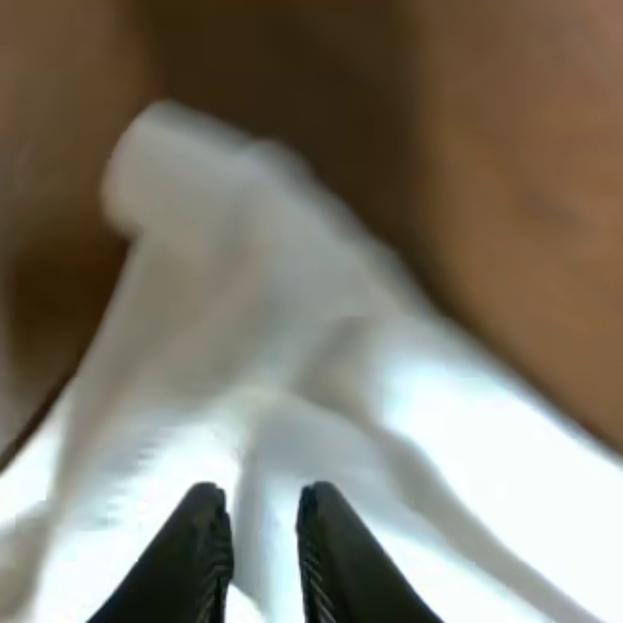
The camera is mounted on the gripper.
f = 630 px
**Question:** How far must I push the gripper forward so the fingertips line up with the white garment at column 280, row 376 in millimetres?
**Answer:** Approximately 56 millimetres

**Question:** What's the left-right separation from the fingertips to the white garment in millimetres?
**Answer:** Right: 4 millimetres

